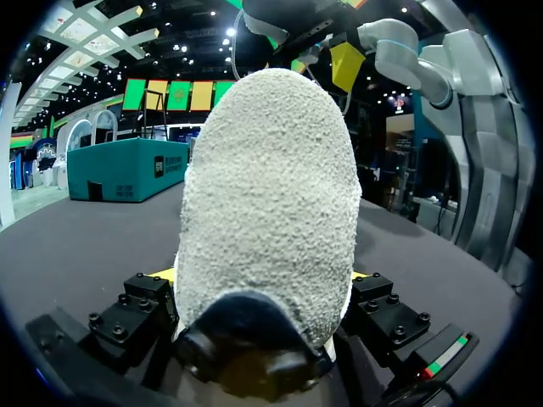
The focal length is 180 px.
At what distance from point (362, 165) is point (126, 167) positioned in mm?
3014

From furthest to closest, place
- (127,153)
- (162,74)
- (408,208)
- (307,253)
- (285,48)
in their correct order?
(162,74), (408,208), (127,153), (285,48), (307,253)

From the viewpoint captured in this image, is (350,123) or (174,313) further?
(350,123)

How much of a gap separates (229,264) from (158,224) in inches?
9.40

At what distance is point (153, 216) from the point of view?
10.31 inches

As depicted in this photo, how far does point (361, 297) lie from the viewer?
0.063 meters

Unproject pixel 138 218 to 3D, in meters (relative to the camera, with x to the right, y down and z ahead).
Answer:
(-0.212, 0.026, 0.246)

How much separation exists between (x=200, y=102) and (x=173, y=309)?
5.928 meters

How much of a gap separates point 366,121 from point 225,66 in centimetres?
484.4

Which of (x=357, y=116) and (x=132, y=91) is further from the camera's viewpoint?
(x=132, y=91)

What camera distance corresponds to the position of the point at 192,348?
0.038m

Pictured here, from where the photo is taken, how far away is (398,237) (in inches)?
9.36

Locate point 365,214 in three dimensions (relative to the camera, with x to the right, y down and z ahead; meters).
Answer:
(0.228, 0.026, 0.366)

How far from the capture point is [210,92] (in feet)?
15.429

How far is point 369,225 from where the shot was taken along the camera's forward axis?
0.294 metres

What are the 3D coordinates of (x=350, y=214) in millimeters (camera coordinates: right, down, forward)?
(28, 4, 55)

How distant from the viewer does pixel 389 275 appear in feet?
0.478

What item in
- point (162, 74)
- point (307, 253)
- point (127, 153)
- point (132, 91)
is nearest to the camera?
point (307, 253)

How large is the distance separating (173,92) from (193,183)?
6.257m

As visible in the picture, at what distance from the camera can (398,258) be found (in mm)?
177

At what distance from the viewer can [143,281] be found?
65 mm

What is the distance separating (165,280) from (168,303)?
0.039 feet

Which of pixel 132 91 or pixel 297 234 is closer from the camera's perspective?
pixel 297 234
